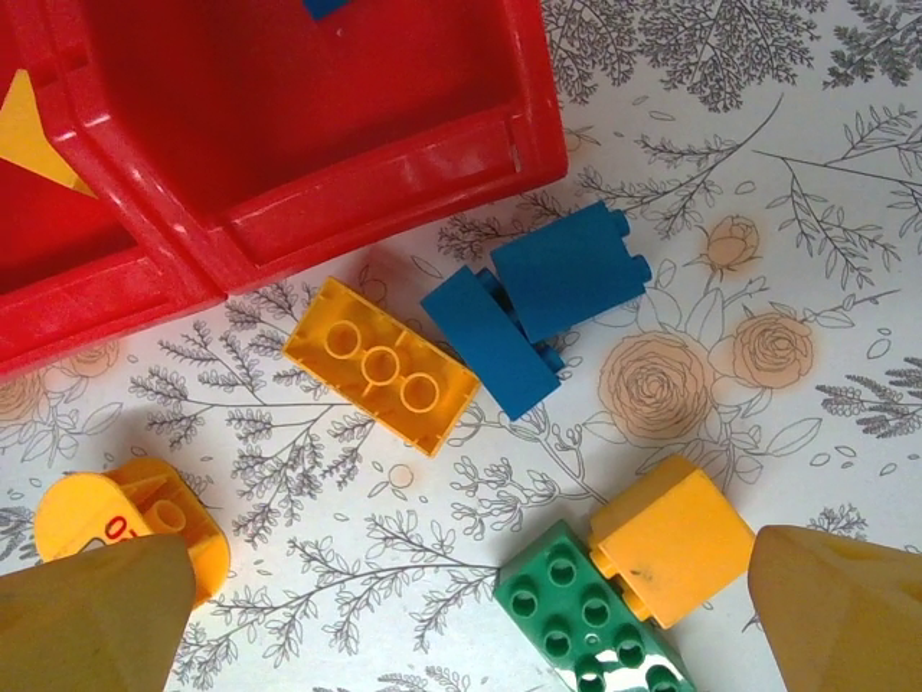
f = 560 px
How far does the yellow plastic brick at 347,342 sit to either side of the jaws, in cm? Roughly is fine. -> I'd say 4 centimetres to the left.
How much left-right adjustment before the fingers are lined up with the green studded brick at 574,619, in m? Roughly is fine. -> Maybe 0.03 metres to the right.
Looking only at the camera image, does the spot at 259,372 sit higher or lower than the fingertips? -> The spot at 259,372 is higher in the camera image.
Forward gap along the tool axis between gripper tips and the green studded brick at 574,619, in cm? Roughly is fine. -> 6 centimetres from the fingertips.
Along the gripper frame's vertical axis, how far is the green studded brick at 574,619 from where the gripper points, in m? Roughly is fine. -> The gripper should go 0.08 metres down.
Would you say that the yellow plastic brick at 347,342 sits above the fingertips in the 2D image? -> Yes.
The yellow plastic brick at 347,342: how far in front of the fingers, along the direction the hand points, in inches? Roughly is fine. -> 4 inches in the pointing direction.
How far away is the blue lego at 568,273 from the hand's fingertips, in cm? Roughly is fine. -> The gap is 10 centimetres.
